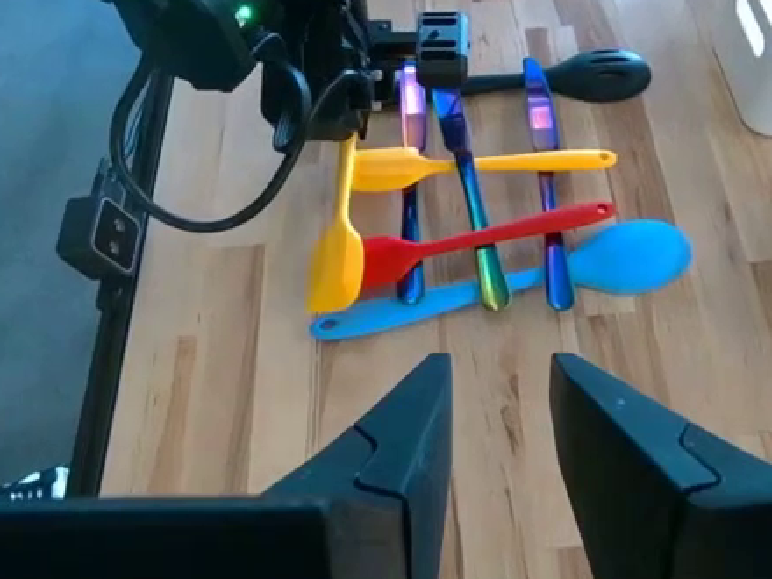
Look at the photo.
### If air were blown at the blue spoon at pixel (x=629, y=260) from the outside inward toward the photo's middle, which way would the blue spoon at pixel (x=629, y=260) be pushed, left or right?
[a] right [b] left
b

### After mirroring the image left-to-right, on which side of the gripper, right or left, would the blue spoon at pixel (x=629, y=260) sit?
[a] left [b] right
a

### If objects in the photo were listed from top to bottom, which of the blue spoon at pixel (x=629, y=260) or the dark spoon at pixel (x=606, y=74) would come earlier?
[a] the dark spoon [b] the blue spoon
a

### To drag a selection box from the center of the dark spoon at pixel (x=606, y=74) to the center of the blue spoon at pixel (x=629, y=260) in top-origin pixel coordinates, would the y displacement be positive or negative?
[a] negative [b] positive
b

